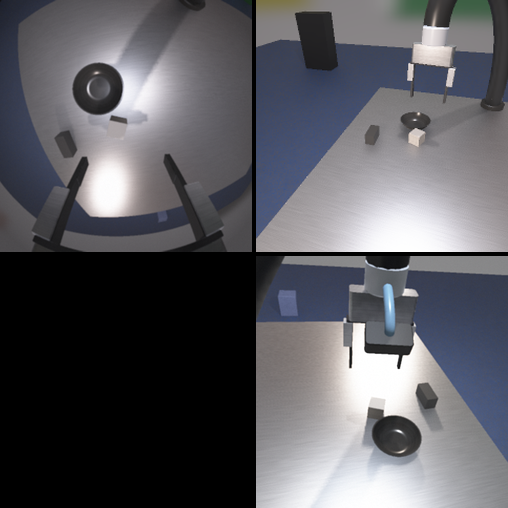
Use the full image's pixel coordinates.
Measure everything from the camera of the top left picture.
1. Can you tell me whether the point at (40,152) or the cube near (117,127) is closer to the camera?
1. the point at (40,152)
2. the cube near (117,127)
2
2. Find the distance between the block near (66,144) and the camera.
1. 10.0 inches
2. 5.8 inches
1
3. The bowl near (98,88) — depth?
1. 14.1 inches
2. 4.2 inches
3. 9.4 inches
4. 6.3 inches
3
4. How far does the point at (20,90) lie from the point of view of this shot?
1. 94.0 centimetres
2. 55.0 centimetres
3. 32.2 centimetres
1
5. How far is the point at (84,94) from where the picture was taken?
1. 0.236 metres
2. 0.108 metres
1
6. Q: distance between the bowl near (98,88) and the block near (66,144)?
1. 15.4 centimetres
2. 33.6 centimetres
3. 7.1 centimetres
1
